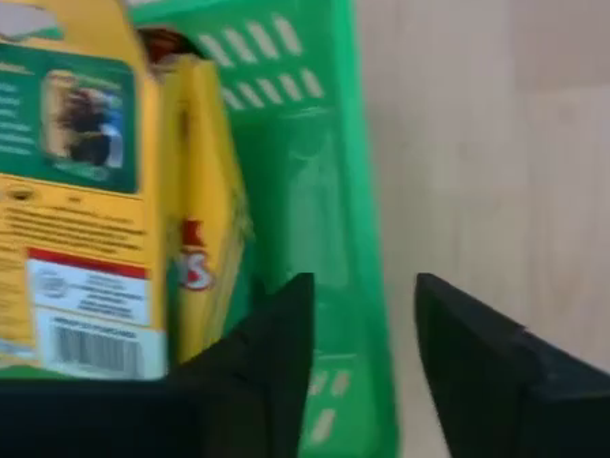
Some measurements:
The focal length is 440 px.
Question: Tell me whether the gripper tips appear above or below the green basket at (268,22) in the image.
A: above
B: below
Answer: B

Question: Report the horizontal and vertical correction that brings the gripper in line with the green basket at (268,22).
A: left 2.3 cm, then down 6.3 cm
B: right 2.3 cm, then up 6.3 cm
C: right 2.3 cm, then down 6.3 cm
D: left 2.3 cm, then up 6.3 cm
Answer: D

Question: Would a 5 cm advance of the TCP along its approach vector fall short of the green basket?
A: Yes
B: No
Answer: B

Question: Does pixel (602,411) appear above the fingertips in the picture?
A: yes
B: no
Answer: B

